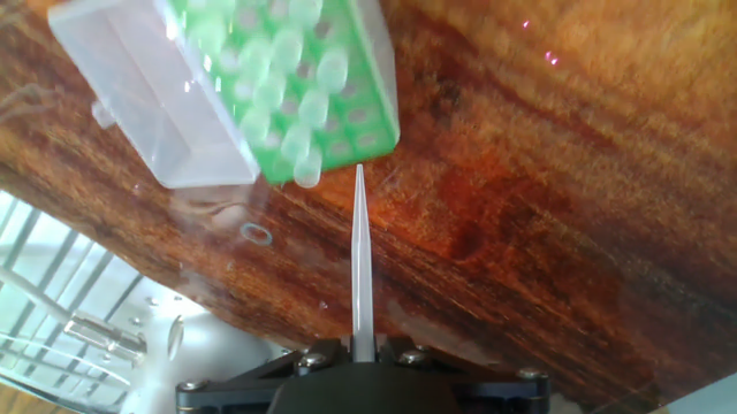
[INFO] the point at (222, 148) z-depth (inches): 15.1
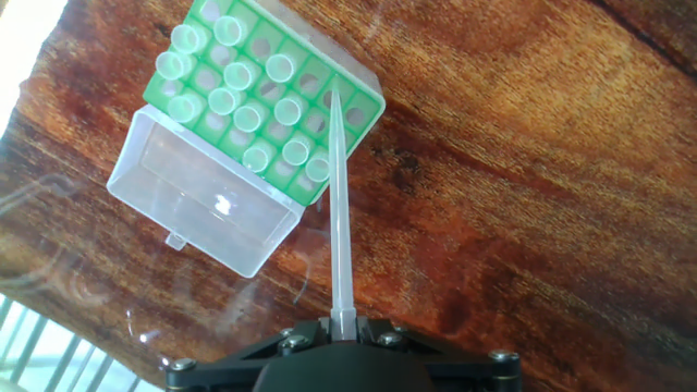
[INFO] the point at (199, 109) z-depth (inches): 11.5
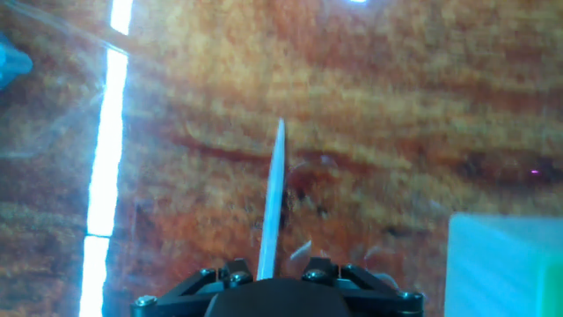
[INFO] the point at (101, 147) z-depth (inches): 11.7
